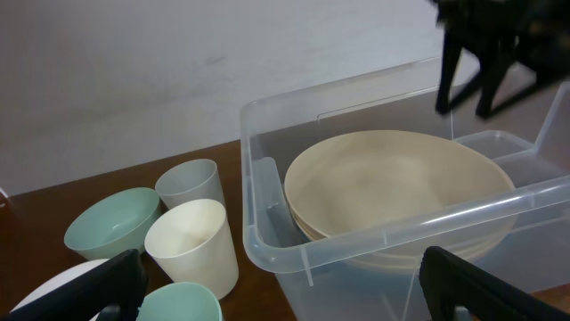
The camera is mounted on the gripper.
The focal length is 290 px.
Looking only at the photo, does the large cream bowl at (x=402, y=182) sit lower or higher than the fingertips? The large cream bowl at (x=402, y=182) is higher in the photo.
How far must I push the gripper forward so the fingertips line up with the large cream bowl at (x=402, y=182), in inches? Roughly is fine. About 9 in.
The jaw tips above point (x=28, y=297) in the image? Yes.
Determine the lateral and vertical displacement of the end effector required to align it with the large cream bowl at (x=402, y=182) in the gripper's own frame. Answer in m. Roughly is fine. The gripper should go 0.14 m to the right and 0.11 m down.
